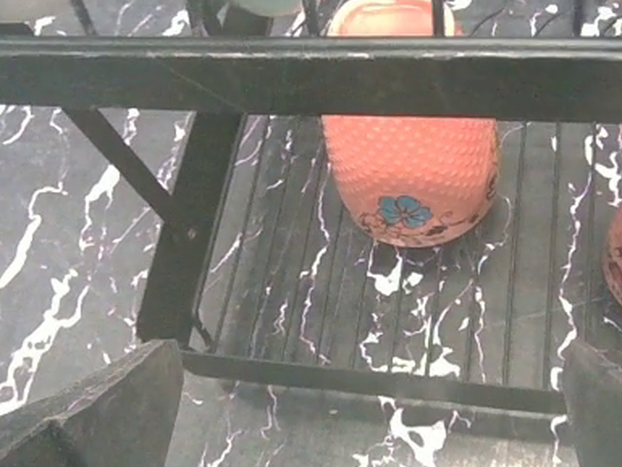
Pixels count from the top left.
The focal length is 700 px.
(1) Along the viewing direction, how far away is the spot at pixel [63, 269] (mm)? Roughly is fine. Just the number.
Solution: 423
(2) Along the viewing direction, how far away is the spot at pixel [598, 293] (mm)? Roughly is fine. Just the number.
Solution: 333
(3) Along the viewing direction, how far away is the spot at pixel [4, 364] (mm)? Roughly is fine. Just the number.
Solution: 406
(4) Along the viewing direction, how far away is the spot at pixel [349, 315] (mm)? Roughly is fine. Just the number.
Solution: 363
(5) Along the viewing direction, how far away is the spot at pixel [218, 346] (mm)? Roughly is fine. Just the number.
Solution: 375
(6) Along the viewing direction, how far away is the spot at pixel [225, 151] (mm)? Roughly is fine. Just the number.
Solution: 387
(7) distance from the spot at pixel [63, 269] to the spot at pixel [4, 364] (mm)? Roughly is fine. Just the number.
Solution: 62
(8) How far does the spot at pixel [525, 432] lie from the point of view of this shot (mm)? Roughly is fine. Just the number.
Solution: 314
